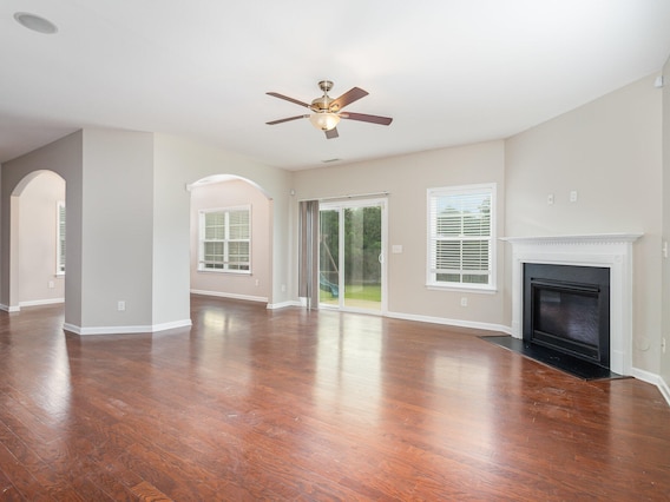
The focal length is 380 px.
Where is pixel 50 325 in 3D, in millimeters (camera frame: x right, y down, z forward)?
(-4213, 1108, 5504)

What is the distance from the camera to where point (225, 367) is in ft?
12.2

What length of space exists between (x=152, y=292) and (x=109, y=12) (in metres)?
3.63

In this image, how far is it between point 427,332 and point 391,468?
3.41m

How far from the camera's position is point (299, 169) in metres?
7.43

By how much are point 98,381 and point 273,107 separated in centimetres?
318

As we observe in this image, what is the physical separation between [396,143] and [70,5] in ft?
13.4

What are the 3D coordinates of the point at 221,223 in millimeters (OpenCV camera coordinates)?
(-2721, -661, 8942)

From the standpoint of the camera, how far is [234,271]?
8.58 metres

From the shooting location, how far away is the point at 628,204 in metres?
3.56

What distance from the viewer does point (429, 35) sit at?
2.74 metres

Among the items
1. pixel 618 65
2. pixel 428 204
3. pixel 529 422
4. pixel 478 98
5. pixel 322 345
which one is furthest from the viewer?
pixel 428 204

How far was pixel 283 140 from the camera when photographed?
5425mm

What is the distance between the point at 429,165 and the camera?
236 inches

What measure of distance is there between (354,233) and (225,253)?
11.4ft

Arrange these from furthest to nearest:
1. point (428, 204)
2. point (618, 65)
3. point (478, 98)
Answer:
point (428, 204) > point (478, 98) > point (618, 65)

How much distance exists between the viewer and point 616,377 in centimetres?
346

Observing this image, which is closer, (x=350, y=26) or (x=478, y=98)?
(x=350, y=26)

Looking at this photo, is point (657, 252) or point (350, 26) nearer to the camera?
point (350, 26)

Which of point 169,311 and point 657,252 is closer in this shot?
point 657,252

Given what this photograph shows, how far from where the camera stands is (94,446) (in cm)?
220

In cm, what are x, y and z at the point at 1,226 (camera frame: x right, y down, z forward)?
(-620, -45, 691)

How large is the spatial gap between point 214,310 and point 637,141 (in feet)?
21.3
